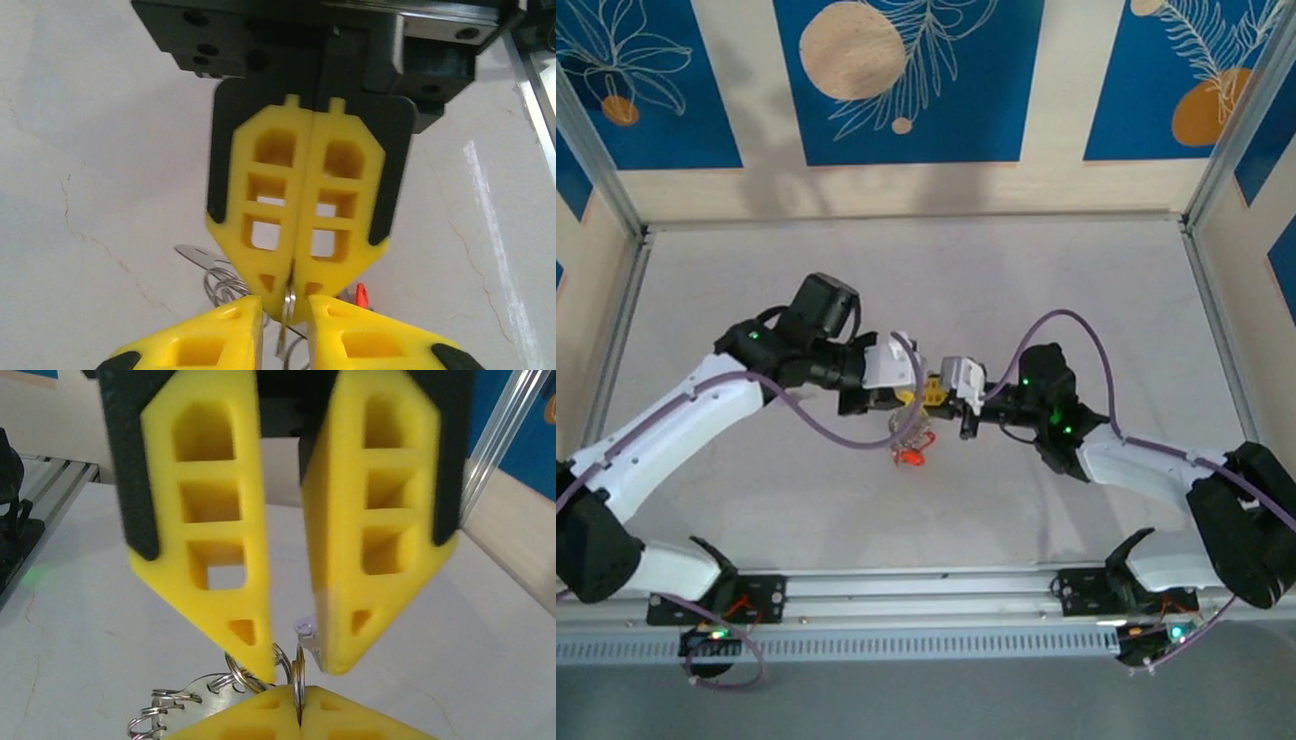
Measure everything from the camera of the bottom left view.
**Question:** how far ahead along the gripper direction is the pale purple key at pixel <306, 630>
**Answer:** ~25.5cm

